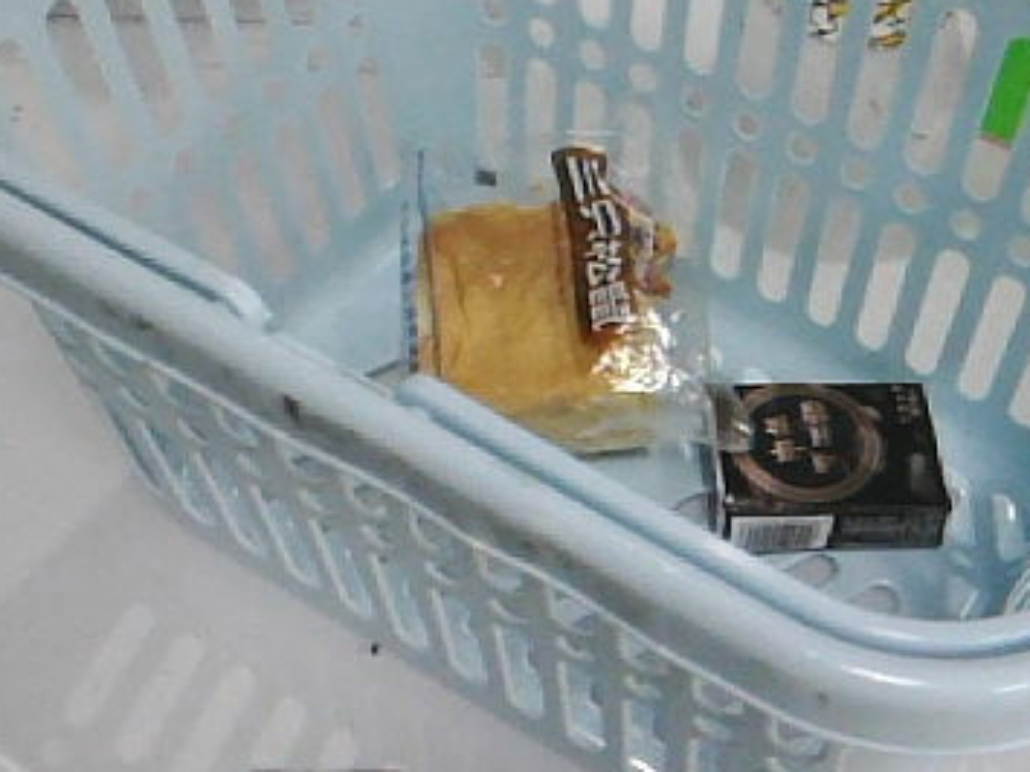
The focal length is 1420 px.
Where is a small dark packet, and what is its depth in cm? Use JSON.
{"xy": [831, 462], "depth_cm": 44.1}
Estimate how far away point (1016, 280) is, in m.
0.433
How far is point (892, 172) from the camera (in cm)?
42.4
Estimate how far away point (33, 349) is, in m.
0.484
